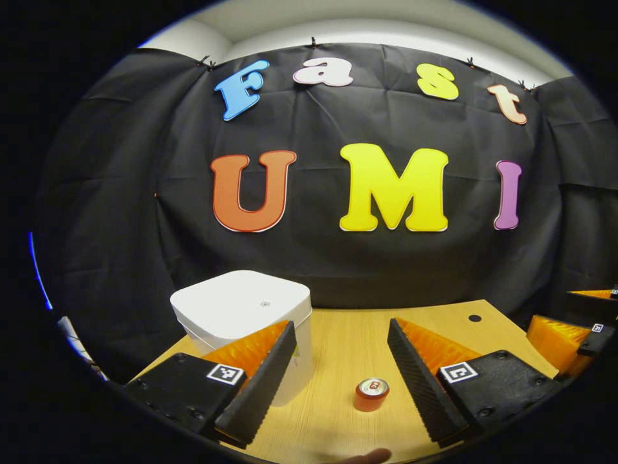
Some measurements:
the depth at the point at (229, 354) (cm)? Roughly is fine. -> 9 cm
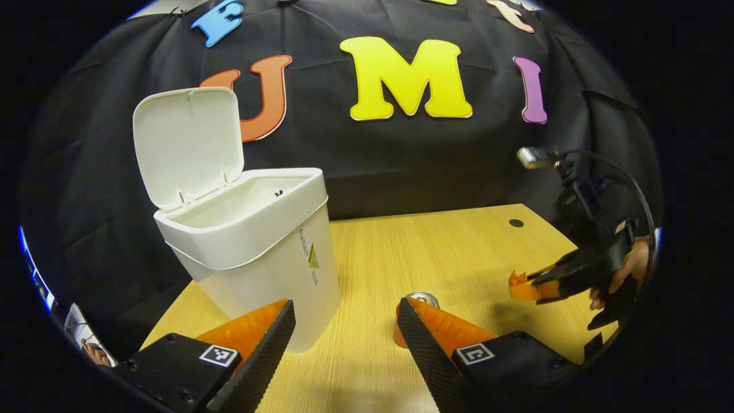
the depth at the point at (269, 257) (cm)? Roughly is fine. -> 19 cm
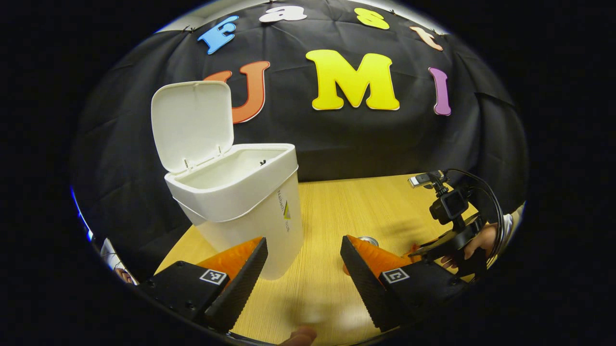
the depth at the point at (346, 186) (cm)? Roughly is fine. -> 62 cm
